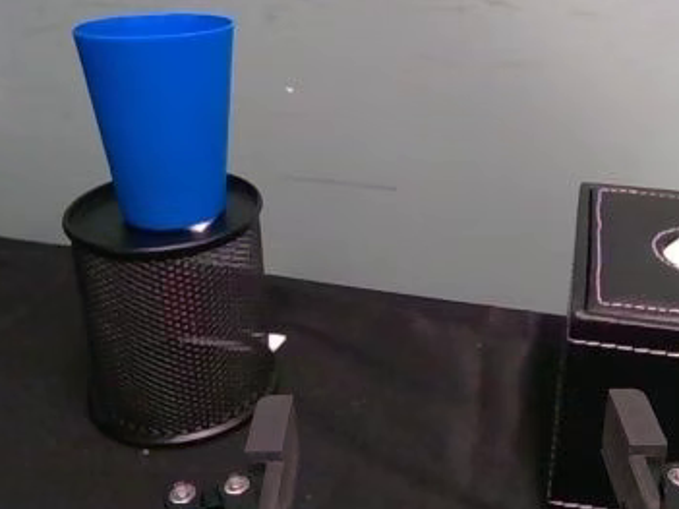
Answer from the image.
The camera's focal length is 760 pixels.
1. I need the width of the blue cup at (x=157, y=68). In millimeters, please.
49
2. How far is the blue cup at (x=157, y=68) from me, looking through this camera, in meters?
0.280
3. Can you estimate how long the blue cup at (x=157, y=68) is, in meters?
0.094
